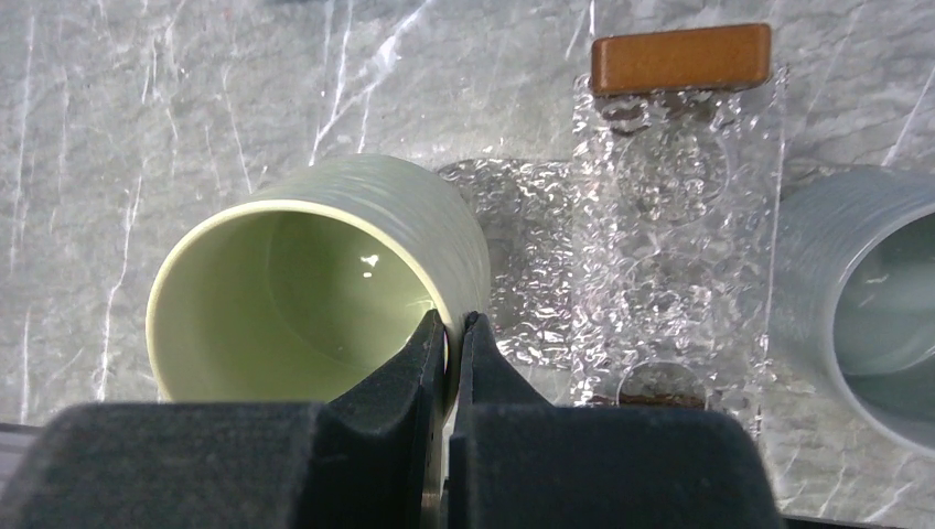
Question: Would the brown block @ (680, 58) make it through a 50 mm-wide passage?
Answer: yes

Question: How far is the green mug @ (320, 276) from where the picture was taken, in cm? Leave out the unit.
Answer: 19.2

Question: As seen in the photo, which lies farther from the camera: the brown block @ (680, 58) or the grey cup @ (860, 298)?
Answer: grey cup

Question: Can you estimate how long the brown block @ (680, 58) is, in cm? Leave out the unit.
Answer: 5.9

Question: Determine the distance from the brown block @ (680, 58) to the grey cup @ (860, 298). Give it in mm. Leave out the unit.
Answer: 162

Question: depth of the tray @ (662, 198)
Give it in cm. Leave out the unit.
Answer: 18.6

